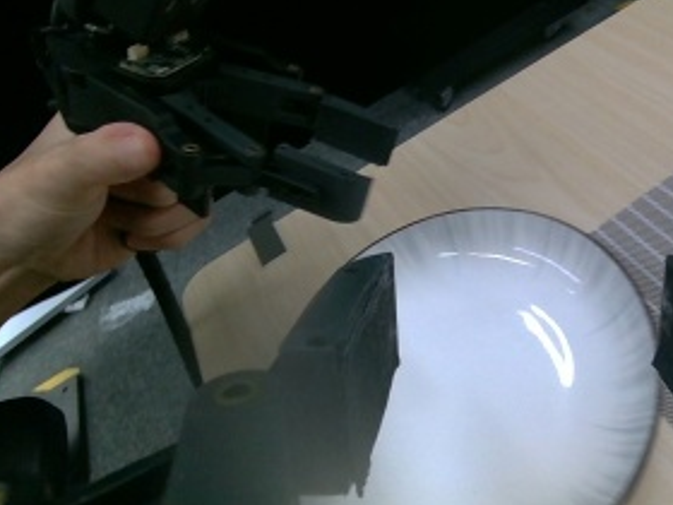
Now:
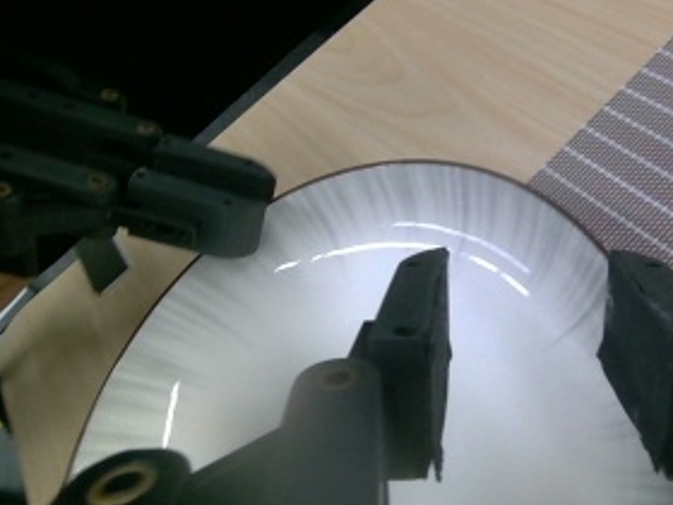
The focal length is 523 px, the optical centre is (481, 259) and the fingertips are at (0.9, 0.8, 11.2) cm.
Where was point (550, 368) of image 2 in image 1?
[576, 374]
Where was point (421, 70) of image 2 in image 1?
[517, 148]
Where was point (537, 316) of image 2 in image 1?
[579, 316]
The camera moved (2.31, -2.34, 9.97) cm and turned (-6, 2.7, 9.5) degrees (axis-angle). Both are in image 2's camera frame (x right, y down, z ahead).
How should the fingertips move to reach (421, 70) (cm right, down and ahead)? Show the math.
In image 1: (517, 148)
Lens distortion: small
Corrected for the turn = (517, 148) rotated by (6, -2.7, -9.5) degrees = (469, 87)
Shift in x = 469 - 421 = 48 px
Pixels from centre = 469 - 481 = -12 px
Depth = (focal length * move right - pixels from centre * move ahead) / shift = (523 * 2.31 - (-12) * 9.97) / 48 = (1208.13 - (-119.64)) / 48 = 1327.77 / 48 = 27.7 cm
Right of the camera = (x - centre x) * depth / focal length = (421 - 481) * 27.7 / 523 = -3.2 cm
Down from the camera = (y - centre y) * depth / focal length = (70 - 259) * 27.7 / 523 = -10.0 cm
From the fingertips = (right, down, depth) - fingertips = (-3.2, -10.0, 27.7) - (0.9, 0.8, 11.2) = (-4.1, -10.8, 16.5) cm
If I closed now, would that point be between the fingertips? no
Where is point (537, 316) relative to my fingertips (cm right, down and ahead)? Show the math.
In image 1: (579, 316)
Lens distortion: small
Corrected for the turn = (579, 316) rotated by (6, -2.7, -9.5) degrees = (557, 246)
Shift in y = 246 - 316 = -70 px
Pixels from centre = 246 - 259 = -13 px
Depth = (focal length * move down - pixels from centre * move ahead) / shift = (523 * (-2.34) - (-13) * 9.97) / (-70) = (-1223.82 - (-129.61)) / (-70) = -1094.21 / (-70) = 15.6 cm
Right of the camera = (x - centre x) * depth / focal length = (537 - 481) * 15.6 / 523 = 1.7 cm
Down from the camera = (y - centre y) * depth / focal length = (316 - 259) * 15.6 / 523 = 1.7 cm
From the fingertips = (right, down, depth) - fingertips = (1.7, 1.7, 15.6) - (0.9, 0.8, 11.2) = (0.8, 0.9, 4.4) cm
If I closed now, would that point be between the fingertips? no
